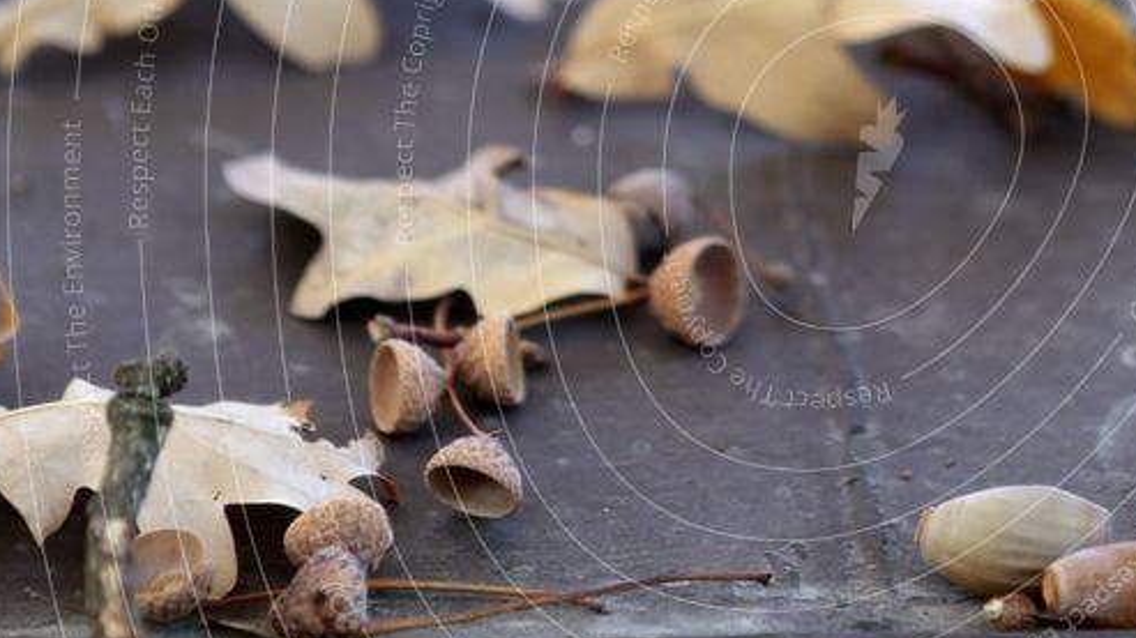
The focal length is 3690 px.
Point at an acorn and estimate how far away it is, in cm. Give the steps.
Location: (1005, 535)
Endpoints: (920, 549), (1111, 517)
Size in the image = sqrt((1111 - 920)^2 + (549 - 517)^2) = 194 px
True size ≈ 2.6 cm
Distance = focal length * true size / size in the image = 3690 * 2.6 / 194 = 49.5 cm
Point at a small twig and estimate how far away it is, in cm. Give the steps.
Location: (517, 597)
Endpoints: (226, 606), (770, 579)
Size in the image = sqrt((770 - 226)^2 + (606 - 579)^2) = 545 px
True size ≈ 7.1 cm
Distance = focal length * true size / size in the image = 3690 * 7.1 / 545 = 48.1 cm
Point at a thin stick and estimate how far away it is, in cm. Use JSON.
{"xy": [123, 528], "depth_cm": 44.7}
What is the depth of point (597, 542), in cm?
49.7
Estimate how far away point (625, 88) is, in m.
0.61
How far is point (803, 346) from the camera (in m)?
0.55
